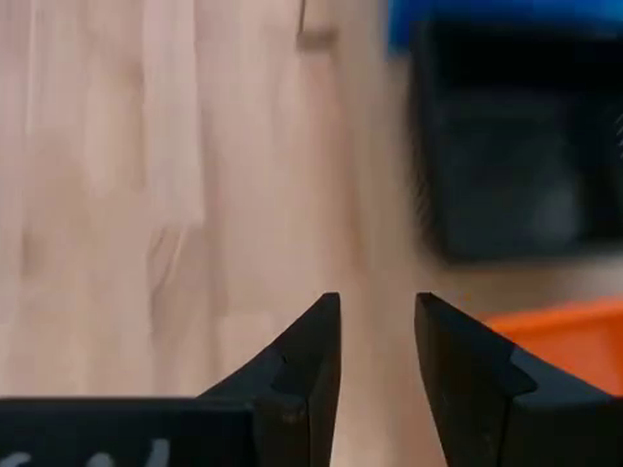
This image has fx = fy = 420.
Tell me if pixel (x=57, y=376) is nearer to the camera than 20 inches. yes
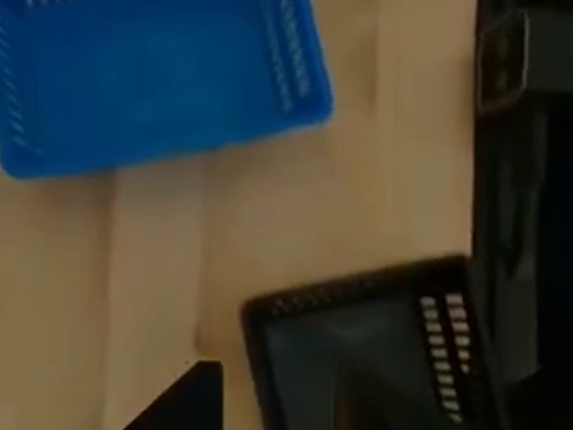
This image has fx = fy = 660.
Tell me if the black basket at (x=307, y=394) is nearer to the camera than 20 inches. yes
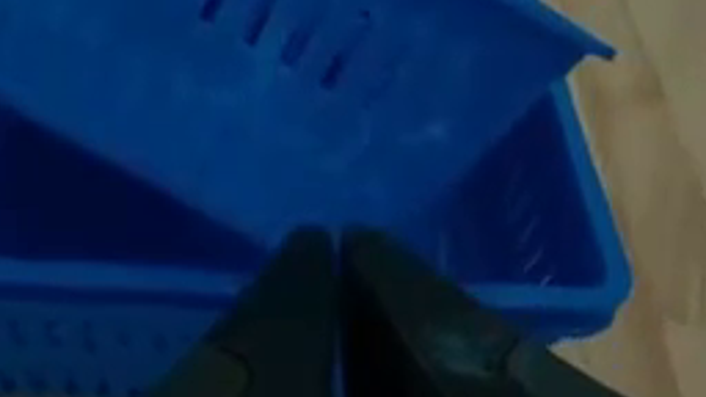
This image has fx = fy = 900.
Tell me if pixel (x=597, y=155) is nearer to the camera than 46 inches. yes
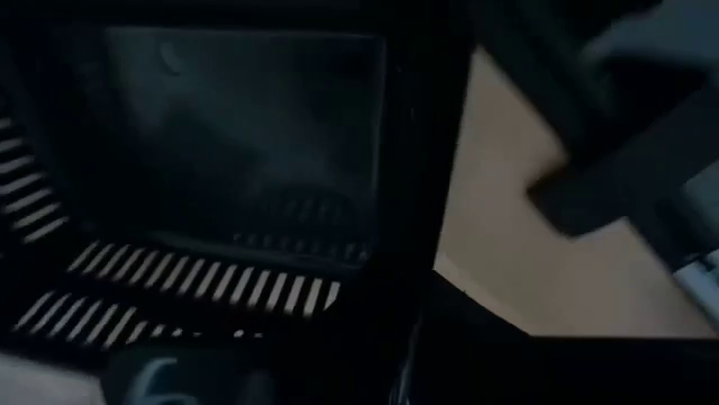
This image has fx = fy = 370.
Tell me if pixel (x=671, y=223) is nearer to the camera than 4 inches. no
